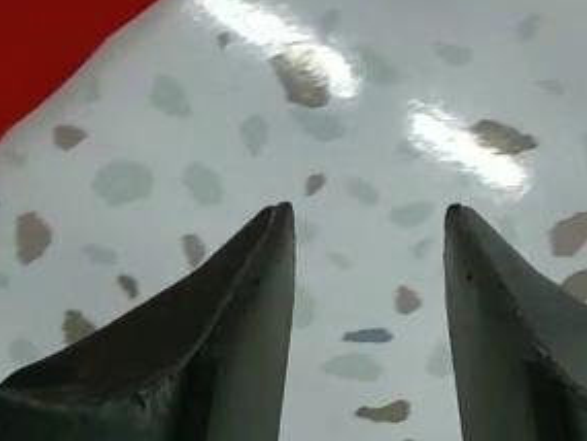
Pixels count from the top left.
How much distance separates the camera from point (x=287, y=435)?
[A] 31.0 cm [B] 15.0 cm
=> A
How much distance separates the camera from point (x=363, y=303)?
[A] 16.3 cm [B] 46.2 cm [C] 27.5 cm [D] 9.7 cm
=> C
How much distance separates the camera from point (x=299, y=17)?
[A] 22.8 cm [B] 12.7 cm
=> A
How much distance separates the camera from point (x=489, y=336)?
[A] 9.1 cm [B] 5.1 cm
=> A
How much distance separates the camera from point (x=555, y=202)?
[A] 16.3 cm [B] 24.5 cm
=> B
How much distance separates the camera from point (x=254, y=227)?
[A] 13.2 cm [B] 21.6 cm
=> A
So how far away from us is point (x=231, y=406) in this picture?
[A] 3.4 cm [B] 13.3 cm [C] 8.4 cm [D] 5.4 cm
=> C
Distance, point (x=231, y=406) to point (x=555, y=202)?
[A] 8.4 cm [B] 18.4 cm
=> B
